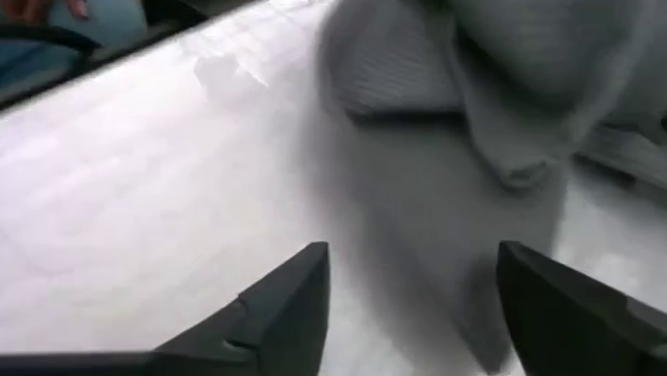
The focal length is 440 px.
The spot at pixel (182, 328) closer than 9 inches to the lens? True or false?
true

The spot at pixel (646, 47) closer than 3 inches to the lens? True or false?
false

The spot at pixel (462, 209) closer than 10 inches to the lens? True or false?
true

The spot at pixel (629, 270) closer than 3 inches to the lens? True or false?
false

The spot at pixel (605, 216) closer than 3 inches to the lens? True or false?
false

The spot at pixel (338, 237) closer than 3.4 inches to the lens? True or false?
false

